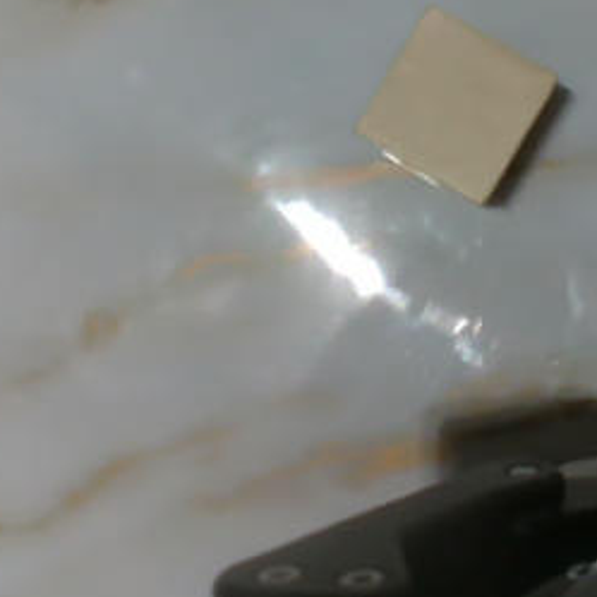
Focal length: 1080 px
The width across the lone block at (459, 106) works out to 2.9 centimetres.
